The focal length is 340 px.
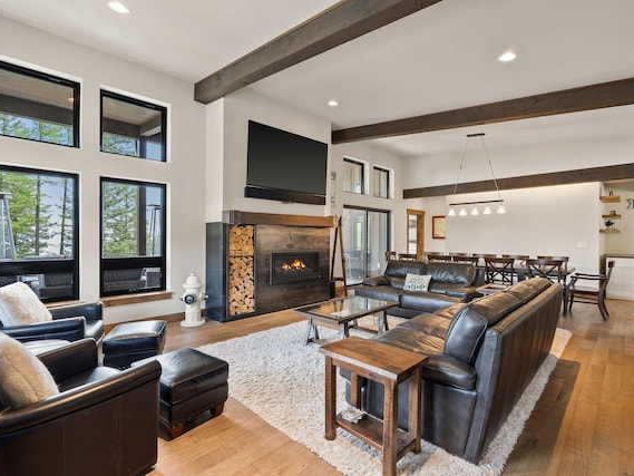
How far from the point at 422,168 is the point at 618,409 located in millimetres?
7366

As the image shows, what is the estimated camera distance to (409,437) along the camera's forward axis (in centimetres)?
190

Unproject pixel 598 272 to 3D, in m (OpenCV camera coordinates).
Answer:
(6.04, 0.74, 7.12)

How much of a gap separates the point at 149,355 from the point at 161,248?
233 cm

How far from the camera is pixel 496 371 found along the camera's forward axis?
5.79 ft

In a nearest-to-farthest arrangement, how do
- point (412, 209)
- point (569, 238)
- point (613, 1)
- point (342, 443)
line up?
point (342, 443) → point (613, 1) → point (569, 238) → point (412, 209)

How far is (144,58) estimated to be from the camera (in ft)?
14.4

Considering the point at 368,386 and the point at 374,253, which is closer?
the point at 368,386

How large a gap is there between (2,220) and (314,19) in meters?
3.93

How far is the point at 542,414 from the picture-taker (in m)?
2.41

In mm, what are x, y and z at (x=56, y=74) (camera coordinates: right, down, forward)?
(-3014, -1896, 3986)

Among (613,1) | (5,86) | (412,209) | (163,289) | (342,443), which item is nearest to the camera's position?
(342,443)

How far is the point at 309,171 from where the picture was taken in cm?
616

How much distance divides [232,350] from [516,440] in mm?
2675

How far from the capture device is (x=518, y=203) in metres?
8.07

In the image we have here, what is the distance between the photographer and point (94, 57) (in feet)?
13.8

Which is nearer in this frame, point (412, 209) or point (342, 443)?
point (342, 443)

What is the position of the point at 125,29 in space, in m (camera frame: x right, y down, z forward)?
(-2.08, -2.26, 3.72)

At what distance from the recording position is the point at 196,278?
16.1ft

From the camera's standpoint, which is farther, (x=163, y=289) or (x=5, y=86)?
(x=163, y=289)

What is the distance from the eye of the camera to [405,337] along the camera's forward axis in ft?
8.44

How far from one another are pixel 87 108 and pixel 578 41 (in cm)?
560

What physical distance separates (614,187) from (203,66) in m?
9.69
